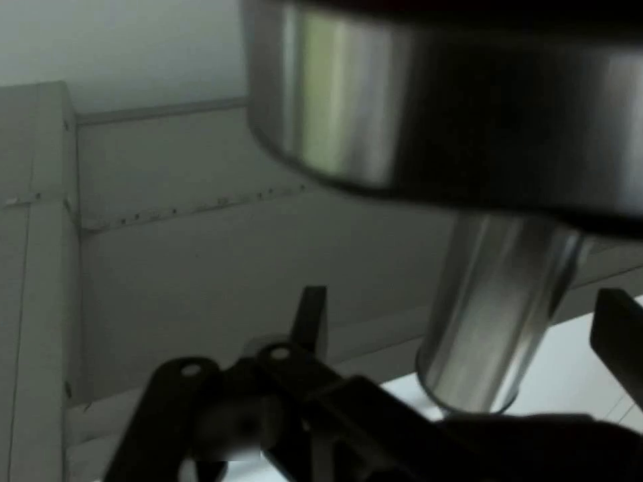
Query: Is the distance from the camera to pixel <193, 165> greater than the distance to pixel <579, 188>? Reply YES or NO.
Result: YES
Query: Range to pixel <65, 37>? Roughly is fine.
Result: 41 cm
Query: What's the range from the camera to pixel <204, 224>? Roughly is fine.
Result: 36 cm
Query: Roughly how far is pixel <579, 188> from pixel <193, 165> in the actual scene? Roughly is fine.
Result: 37 cm
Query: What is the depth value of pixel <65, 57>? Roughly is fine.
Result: 42 cm
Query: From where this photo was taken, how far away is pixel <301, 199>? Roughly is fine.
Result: 38 cm
